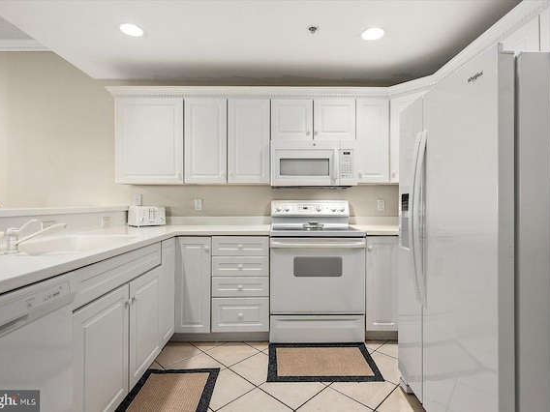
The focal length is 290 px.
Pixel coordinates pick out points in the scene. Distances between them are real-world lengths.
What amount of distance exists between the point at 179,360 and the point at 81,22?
258cm

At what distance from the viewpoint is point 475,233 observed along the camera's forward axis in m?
1.07

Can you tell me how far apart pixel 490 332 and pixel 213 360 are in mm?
1858

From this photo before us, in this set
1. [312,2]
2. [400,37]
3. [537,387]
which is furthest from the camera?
[400,37]

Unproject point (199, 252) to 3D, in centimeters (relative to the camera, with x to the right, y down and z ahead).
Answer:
(-62, 39, 247)

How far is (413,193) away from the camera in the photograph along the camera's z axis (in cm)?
149

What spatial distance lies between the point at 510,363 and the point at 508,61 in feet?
3.32

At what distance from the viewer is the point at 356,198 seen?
10.3 feet

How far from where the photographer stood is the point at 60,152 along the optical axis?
3.16m

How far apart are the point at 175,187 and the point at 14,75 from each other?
2035 mm

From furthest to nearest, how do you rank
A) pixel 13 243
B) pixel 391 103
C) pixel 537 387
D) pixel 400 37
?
pixel 391 103 > pixel 400 37 > pixel 13 243 > pixel 537 387

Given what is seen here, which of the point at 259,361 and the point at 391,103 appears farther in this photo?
the point at 391,103

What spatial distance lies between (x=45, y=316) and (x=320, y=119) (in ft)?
8.33

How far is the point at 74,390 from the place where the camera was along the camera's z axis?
45.6 inches

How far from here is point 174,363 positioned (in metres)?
2.17

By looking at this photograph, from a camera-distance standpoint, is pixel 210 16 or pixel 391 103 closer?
pixel 210 16

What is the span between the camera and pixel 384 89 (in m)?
2.81

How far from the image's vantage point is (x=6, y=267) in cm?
98

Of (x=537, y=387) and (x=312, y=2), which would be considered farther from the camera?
(x=312, y=2)

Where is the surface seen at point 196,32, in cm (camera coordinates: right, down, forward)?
(-60, -133, 227)

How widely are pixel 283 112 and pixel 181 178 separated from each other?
3.85 ft

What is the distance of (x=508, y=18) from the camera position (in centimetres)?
166

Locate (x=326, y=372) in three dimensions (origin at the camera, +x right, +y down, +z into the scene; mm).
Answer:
(360, 1152, 2019)
